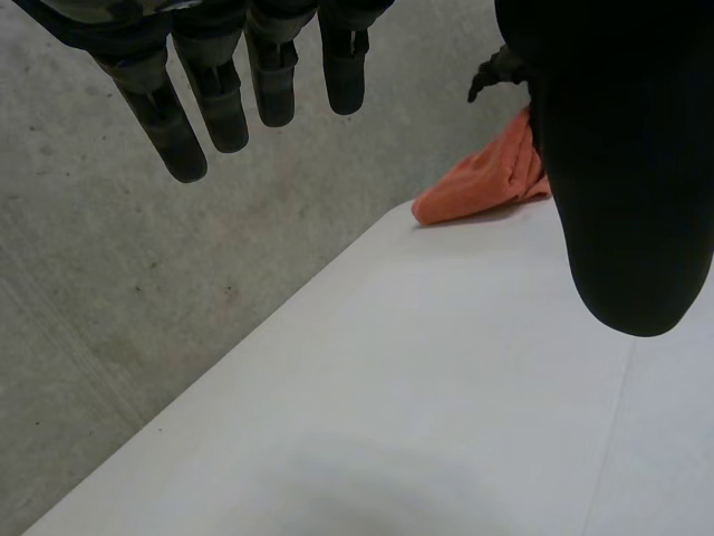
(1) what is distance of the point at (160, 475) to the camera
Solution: about 43.4 centimeters
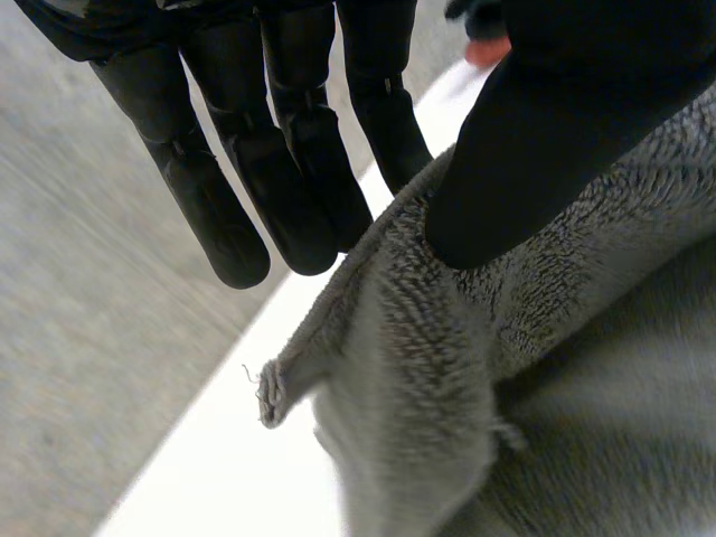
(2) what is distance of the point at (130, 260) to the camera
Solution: about 52.0 centimeters
